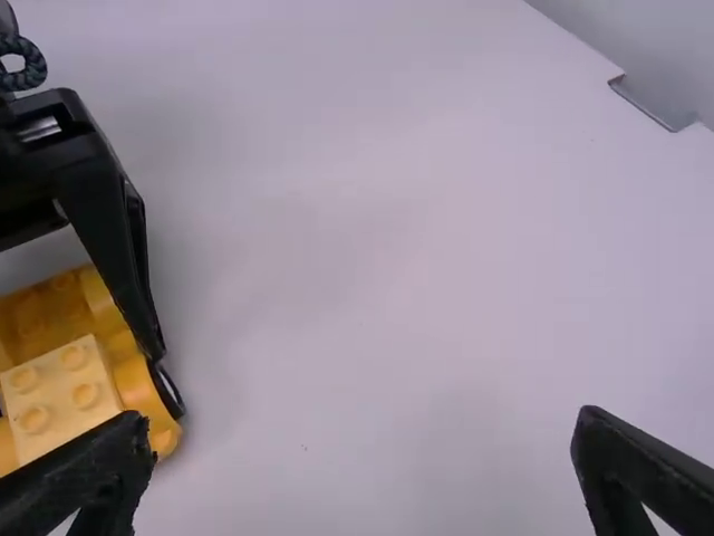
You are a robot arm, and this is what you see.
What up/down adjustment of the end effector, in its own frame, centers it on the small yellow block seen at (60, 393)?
31 millimetres down

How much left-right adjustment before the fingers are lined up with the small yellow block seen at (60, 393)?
104 millimetres left

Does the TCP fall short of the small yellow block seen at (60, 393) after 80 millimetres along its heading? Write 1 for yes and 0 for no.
0

